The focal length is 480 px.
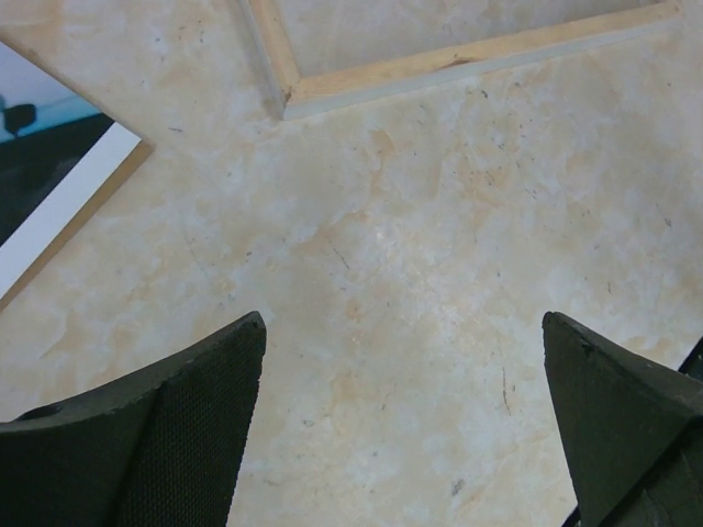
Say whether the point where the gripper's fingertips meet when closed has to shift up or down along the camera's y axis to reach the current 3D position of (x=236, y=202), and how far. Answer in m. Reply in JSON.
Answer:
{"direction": "up", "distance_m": 0.056}

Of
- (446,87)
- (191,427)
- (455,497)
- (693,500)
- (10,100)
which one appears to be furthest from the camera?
(446,87)

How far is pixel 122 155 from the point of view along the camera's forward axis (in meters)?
0.282

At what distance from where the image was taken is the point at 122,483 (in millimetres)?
78

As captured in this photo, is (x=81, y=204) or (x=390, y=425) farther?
(x=390, y=425)

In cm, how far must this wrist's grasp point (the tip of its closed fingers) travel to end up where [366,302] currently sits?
15.5

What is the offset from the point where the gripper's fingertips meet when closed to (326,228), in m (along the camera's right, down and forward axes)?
(-0.032, -0.041, 0.155)

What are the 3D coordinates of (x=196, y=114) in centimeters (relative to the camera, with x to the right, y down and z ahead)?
(-9.3, -9.0, 29.7)

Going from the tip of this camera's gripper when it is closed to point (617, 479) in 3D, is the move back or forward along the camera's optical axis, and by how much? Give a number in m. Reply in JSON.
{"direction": "back", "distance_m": 0.057}

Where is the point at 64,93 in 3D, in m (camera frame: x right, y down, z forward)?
(-0.158, -0.094, 0.280)

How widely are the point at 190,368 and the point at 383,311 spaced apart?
210 mm

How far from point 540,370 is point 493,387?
38 millimetres

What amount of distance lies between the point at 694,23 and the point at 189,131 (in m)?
0.426

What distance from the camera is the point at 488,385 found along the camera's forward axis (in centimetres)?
31.2

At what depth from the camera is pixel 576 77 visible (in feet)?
1.151

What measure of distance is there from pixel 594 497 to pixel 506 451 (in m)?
0.225

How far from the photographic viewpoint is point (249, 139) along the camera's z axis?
30.1 cm

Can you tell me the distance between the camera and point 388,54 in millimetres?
324

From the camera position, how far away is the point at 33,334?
270 mm

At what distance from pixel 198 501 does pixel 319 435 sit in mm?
193

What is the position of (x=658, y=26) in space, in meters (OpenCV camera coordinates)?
(0.250, -0.194, 0.358)

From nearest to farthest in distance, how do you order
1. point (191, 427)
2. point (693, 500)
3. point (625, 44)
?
point (693, 500) < point (191, 427) < point (625, 44)

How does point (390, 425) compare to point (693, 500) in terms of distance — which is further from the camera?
point (390, 425)

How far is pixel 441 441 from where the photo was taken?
0.302 metres

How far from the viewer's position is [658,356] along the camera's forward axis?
33.8 cm

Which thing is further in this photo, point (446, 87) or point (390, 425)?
point (446, 87)

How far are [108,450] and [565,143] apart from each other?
354 mm
